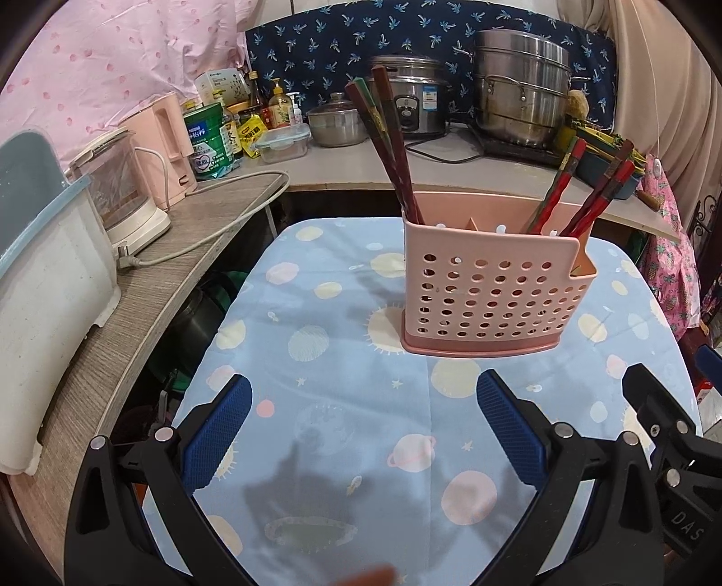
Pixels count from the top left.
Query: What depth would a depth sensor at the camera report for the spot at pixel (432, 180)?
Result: The camera is 49.0 centimetres from the spot at pixel (432, 180).
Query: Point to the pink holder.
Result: (487, 293)
